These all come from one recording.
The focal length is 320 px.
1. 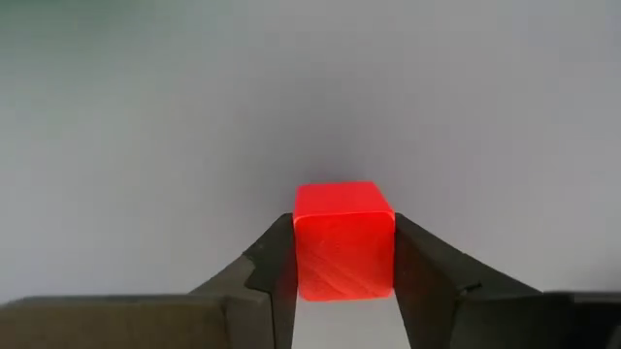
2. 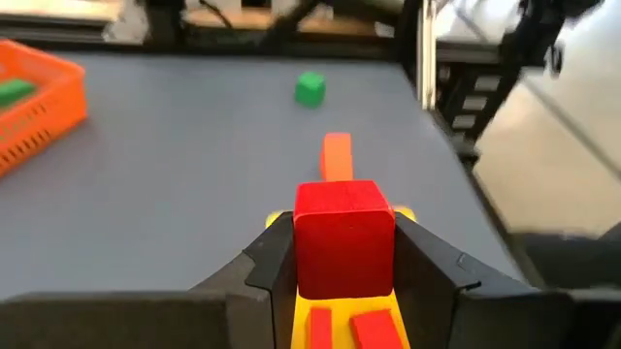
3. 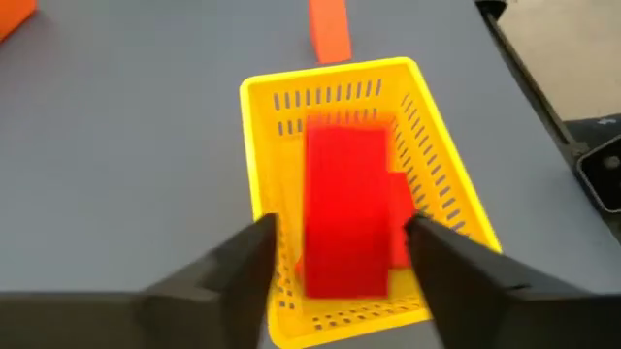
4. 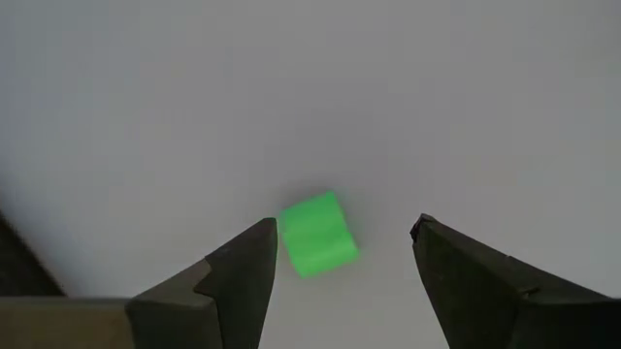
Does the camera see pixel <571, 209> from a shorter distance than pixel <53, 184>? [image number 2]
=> No
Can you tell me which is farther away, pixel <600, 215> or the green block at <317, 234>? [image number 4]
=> Pixel <600, 215>
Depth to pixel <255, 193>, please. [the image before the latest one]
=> 6.4 inches
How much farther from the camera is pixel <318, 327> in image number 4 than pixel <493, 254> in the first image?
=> 2.1 inches
